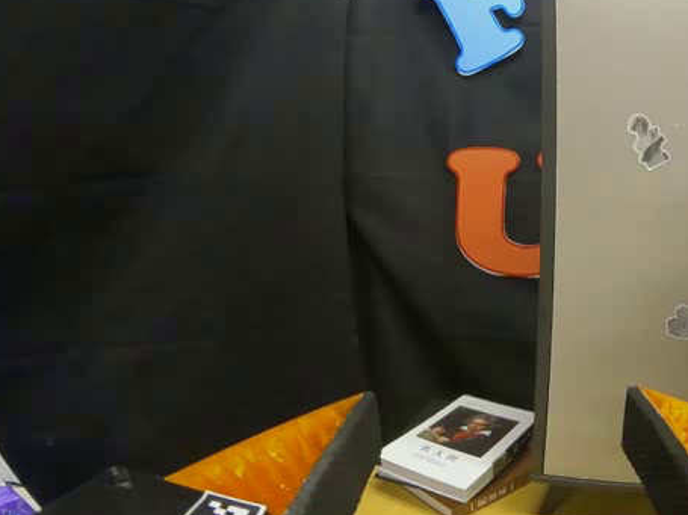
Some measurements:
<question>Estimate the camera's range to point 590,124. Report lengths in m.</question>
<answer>About 0.423 meters from the camera.</answer>
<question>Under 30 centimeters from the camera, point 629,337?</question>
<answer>No.</answer>
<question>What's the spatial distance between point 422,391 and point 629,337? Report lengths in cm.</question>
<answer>I get 79.8 centimeters.</answer>
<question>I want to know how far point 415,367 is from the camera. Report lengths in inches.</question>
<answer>Close to 46.7 inches.</answer>
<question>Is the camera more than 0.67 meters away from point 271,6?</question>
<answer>Yes.</answer>
